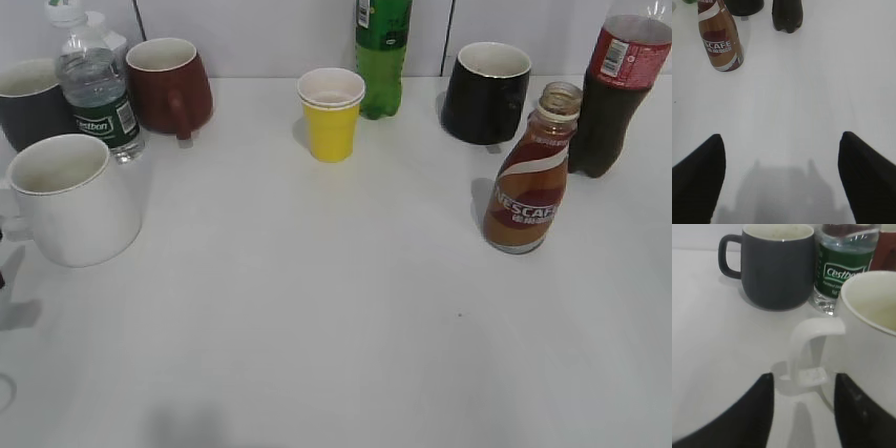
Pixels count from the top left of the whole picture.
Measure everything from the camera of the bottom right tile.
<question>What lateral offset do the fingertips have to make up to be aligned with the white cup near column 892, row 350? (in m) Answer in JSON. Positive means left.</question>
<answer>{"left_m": -0.046}</answer>
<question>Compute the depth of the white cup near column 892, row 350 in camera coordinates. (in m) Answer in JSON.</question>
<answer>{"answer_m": 0.118}</answer>
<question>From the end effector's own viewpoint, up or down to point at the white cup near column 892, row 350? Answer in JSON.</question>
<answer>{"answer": "up"}</answer>
